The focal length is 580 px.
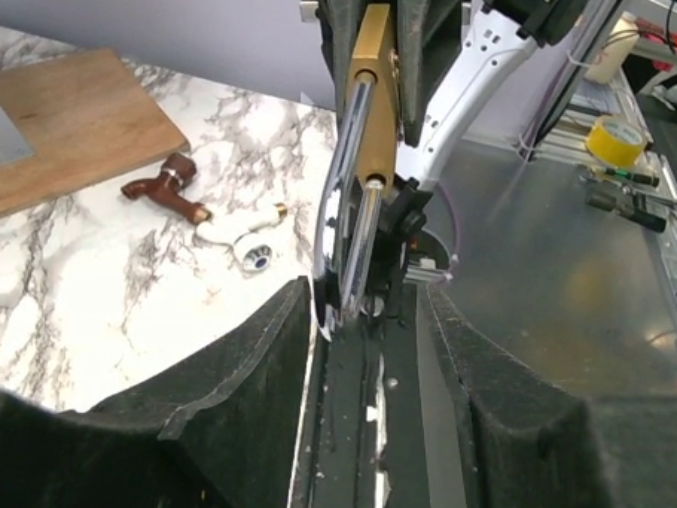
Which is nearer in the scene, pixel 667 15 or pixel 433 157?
pixel 433 157

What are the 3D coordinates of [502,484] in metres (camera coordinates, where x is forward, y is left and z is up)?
(0.051, -0.014, -0.020)

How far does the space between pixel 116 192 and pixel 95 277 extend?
0.402 feet

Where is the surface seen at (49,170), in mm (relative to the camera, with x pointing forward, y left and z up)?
(706, 337, 99)

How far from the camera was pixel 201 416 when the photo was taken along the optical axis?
6.9 centimetres

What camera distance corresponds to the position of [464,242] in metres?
0.798

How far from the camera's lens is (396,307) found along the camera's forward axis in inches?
27.49

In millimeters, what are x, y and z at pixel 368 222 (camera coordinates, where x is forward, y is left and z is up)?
(189, -10, 10)

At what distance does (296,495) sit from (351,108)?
473mm

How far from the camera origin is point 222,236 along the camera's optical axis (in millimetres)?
709

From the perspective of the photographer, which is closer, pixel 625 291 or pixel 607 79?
pixel 625 291

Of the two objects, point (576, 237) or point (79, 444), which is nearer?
point (79, 444)

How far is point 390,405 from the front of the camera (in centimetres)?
63.0

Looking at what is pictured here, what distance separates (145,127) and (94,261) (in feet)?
0.690

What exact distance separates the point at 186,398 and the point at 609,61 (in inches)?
47.41

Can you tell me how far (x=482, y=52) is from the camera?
0.570 meters

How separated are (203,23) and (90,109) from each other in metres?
0.204

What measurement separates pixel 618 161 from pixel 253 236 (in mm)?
648

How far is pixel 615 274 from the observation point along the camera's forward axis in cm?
81.9

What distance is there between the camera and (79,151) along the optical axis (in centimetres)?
73.1

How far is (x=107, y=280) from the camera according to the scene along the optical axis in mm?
651

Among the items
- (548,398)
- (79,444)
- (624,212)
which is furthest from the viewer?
(624,212)

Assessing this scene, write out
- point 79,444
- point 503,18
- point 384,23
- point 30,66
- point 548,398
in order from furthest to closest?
1. point 30,66
2. point 503,18
3. point 384,23
4. point 548,398
5. point 79,444
